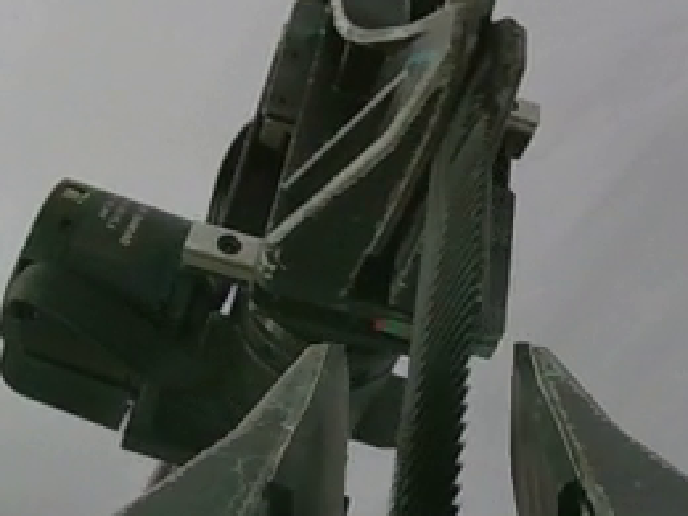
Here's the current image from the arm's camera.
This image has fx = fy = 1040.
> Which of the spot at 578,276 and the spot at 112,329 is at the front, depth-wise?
Pretty sure it's the spot at 112,329.
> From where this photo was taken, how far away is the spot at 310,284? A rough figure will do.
The depth is 0.24 metres.
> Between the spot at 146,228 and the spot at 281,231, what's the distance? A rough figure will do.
roughly 0.11 metres
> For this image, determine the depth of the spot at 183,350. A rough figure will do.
The depth is 0.33 metres.
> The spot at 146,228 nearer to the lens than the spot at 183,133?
yes
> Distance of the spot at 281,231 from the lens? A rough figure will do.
Looks like 0.23 metres.
